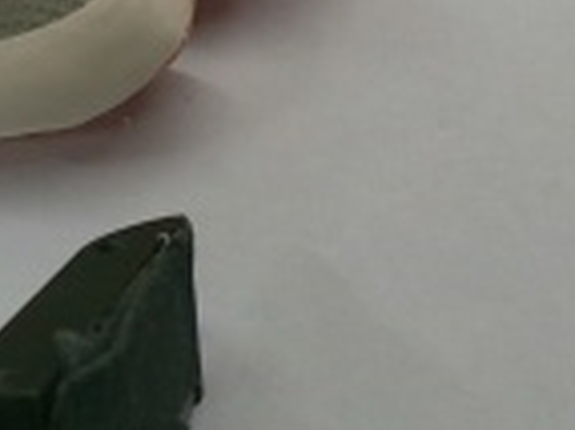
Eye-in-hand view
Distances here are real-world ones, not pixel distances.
Straight-line distance, the spot at pixel (271, 323) to the spot at pixel (420, 78)?
Around 4.5 centimetres.
So how far away from us is the spot at pixel (138, 415) in this picture?
Close to 7.7 centimetres.
What's the camera depth reading for the spot at pixel (114, 387)?
Roughly 7.2 centimetres.
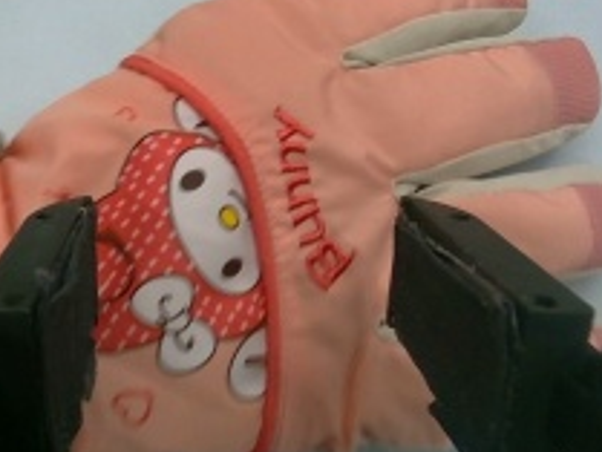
Straight-line distance, the spot at pixel (571, 407) to the spot at pixel (591, 159)?
Around 12.8 centimetres.
So how far away from us is the spot at pixel (571, 407) in this picture?
Close to 7.2 centimetres.
What's the camera depth reading for the spot at pixel (591, 159)?
Roughly 18.5 centimetres.
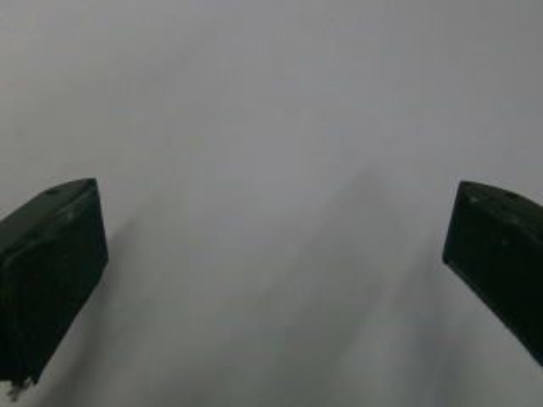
Straight-line distance, the spot at pixel (107, 321) to the spot at pixel (509, 226)?
Around 10.1 centimetres.
So how far away from us is the spot at pixel (12, 39) in this picture?
Close to 12.9 centimetres.
What's the camera depth reading for the spot at pixel (513, 297)?
Roughly 7.7 centimetres.
